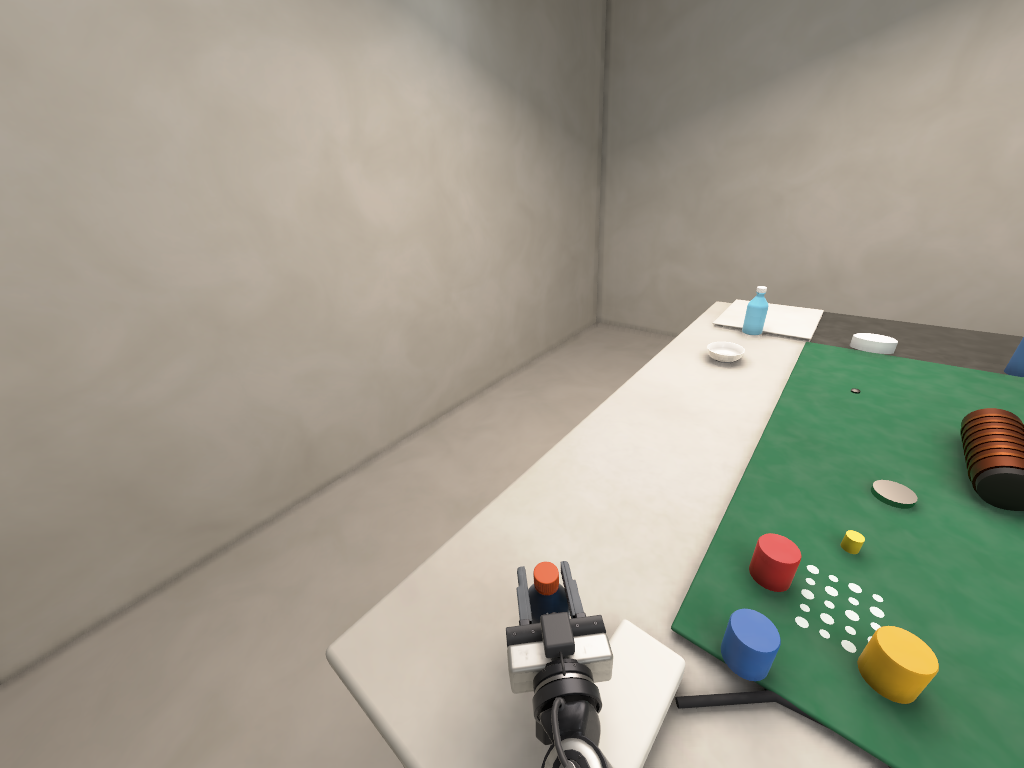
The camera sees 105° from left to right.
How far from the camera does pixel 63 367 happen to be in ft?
3.951

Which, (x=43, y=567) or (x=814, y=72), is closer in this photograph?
(x=43, y=567)

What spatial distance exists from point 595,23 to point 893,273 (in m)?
2.441

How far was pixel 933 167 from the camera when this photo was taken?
2056 mm

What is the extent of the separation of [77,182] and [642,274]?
10.412 ft

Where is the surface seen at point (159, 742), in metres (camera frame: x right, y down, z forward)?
(-0.989, 1.006, 1.116)

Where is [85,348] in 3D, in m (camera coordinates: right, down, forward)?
(-1.318, -0.110, 1.229)

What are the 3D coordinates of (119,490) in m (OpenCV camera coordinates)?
(-1.364, 0.370, 1.382)

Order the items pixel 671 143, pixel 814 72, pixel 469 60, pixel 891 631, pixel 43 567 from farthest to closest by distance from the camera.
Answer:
pixel 671 143 → pixel 814 72 → pixel 469 60 → pixel 43 567 → pixel 891 631

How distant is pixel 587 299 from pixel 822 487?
2.908m

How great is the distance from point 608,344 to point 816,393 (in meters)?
2.251

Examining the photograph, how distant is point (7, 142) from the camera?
3.365 feet

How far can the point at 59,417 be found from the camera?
122.5 centimetres

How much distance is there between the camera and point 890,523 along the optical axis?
27.14 inches

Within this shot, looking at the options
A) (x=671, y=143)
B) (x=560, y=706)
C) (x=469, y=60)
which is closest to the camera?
(x=560, y=706)

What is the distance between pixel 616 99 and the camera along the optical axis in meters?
2.874

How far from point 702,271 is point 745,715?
9.874ft

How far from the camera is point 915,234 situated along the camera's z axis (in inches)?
86.40

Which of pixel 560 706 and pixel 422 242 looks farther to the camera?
pixel 422 242

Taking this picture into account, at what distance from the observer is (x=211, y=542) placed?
165.6 cm

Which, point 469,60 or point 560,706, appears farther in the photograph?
point 469,60

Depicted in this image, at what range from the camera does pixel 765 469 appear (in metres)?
0.826

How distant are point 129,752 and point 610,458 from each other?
155.1 centimetres
